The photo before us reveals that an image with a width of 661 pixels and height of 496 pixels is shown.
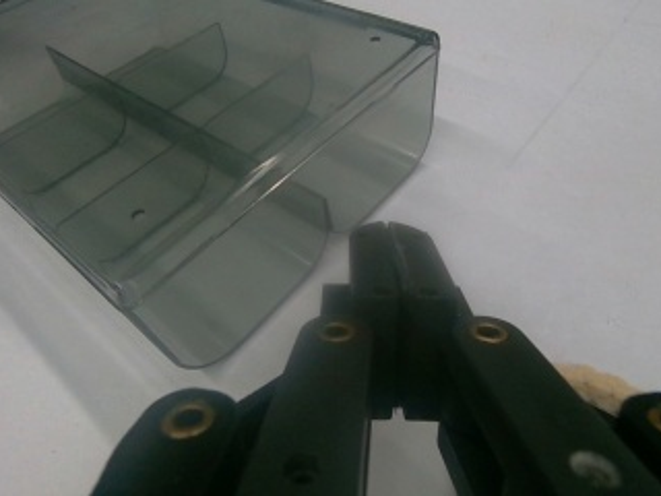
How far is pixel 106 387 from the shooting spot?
0.133 metres

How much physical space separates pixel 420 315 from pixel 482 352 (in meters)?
0.013

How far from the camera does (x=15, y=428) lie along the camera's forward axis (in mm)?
129

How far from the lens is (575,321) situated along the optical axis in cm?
12.7

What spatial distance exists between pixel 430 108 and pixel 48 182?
160mm

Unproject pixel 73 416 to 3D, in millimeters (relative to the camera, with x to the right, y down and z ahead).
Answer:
(-72, 47, 129)

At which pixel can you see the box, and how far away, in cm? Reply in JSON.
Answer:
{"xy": [191, 176], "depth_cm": 18.5}

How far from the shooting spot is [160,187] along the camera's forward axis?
184mm

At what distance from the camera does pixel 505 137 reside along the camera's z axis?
7.06 inches

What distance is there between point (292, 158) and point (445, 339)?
0.214 ft

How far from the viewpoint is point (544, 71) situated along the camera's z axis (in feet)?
0.673

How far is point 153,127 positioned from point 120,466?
0.174m

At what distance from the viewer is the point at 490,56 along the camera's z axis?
21.7 cm

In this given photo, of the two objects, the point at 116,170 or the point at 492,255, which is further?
the point at 116,170

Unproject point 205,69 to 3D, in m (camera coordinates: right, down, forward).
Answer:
(-0.065, -0.094, 0.238)

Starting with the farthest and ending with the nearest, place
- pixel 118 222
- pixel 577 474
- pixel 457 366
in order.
pixel 118 222 → pixel 457 366 → pixel 577 474

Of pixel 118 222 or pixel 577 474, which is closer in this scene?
pixel 577 474

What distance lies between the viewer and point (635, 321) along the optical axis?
0.410 feet
